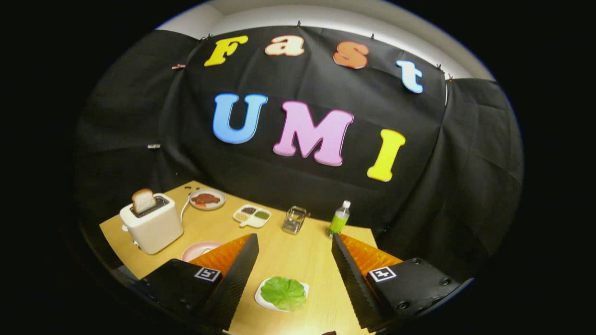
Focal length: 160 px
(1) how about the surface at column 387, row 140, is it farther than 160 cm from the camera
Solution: no
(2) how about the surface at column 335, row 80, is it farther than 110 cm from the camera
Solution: no
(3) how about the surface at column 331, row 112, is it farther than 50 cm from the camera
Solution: yes
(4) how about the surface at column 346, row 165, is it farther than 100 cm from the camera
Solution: no
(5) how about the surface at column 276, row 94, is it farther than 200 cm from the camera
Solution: no
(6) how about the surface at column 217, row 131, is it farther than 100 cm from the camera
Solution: no
